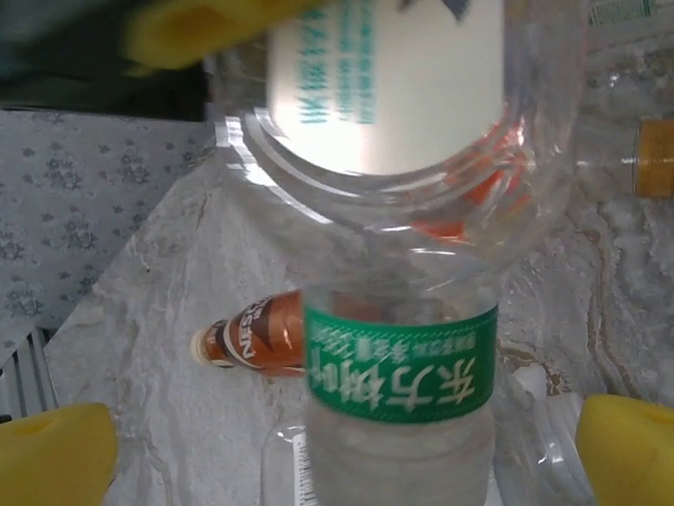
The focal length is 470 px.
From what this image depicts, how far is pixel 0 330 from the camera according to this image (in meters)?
0.63

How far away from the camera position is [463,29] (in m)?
0.06

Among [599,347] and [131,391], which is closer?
[599,347]

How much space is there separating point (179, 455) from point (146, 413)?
69mm

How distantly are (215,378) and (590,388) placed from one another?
0.28m

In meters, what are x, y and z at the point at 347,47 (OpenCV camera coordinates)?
(0.001, -0.028, 0.063)

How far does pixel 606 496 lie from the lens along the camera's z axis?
0.09m

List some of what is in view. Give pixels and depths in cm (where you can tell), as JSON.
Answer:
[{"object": "orange-capped bottle", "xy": [654, 156], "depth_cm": 22.6}, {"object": "clear plastic bottle", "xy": [400, 388]}, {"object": "copper bottle", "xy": [255, 330], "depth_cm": 29.8}]

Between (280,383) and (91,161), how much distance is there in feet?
1.46

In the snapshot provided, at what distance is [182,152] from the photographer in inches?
26.88

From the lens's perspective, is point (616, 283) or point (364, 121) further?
point (616, 283)

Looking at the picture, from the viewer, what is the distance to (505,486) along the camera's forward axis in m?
0.23

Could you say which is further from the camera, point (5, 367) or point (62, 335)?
point (5, 367)

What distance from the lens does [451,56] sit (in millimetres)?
61

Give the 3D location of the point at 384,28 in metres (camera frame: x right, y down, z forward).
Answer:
(0.006, -0.030, 0.061)

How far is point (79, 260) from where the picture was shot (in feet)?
2.14

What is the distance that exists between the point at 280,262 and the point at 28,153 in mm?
386

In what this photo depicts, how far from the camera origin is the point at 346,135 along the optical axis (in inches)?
2.57
